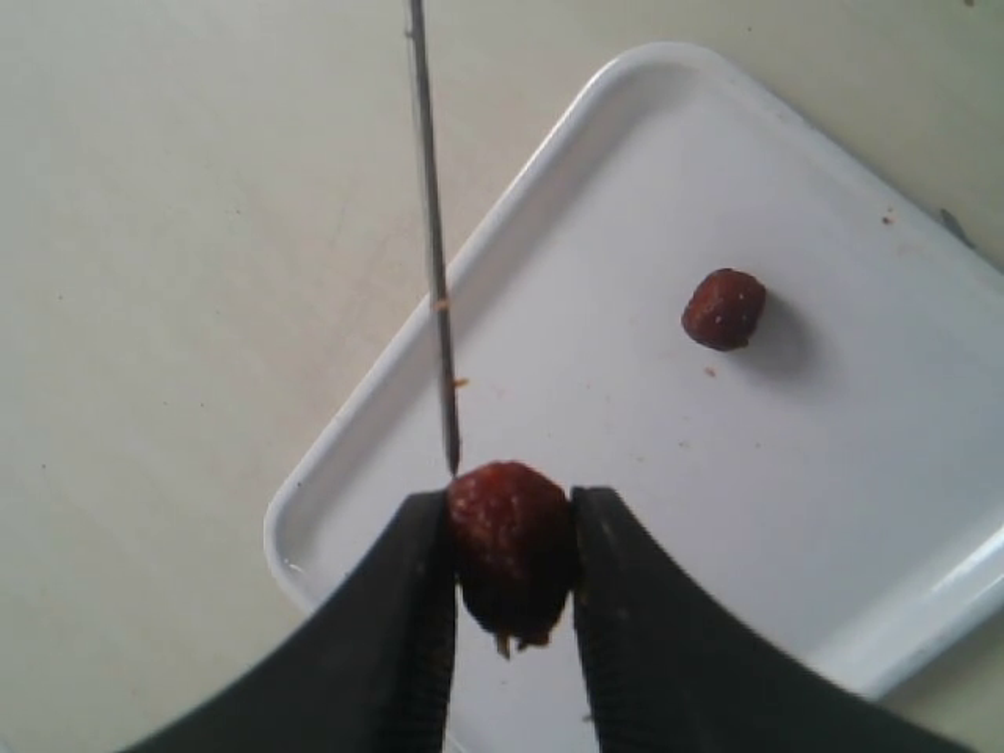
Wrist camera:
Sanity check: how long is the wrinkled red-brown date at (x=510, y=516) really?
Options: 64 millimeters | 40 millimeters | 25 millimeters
25 millimeters
